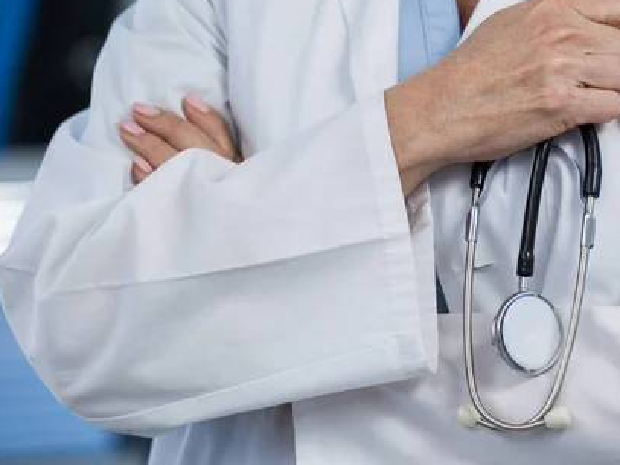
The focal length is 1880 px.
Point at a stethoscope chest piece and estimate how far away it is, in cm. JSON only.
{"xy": [527, 333], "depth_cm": 98.7}
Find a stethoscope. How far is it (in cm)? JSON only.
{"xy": [530, 310], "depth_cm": 98.6}
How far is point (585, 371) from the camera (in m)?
1.004
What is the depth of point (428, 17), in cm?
110.7
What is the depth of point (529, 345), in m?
0.987
